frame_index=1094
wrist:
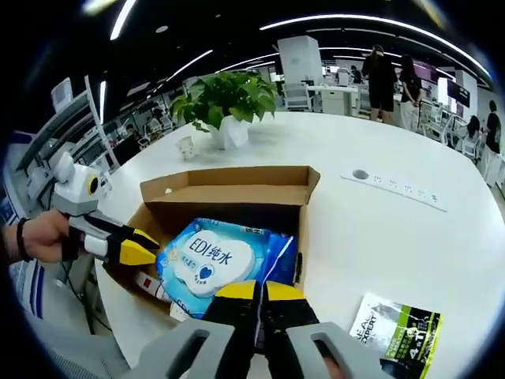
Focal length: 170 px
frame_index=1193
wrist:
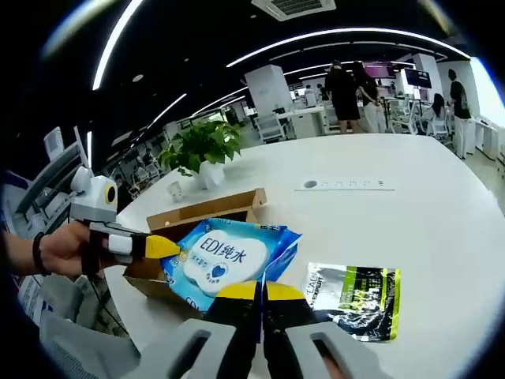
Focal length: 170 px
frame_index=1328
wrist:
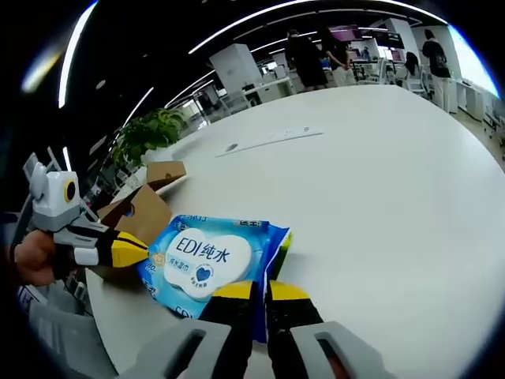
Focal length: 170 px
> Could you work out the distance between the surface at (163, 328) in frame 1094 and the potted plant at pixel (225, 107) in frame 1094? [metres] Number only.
0.57
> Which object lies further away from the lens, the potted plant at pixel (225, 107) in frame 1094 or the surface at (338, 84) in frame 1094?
surface at (338, 84) in frame 1094
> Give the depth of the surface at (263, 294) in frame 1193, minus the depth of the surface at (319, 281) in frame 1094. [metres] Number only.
-0.10
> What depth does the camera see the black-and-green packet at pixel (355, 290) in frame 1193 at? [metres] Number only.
0.19
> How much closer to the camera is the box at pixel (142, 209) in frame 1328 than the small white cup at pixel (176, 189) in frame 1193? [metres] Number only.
0.49
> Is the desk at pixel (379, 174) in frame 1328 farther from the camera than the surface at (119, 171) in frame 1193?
No.
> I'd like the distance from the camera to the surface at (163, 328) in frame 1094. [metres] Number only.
0.17
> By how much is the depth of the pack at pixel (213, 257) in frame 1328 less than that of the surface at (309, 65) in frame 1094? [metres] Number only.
3.36
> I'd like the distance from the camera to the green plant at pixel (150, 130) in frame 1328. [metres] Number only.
0.55
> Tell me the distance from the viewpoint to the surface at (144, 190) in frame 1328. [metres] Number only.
0.26
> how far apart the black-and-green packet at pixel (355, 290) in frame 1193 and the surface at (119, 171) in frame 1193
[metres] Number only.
6.47
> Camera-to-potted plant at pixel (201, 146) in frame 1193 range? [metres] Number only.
0.61
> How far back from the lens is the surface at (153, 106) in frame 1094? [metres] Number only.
4.13
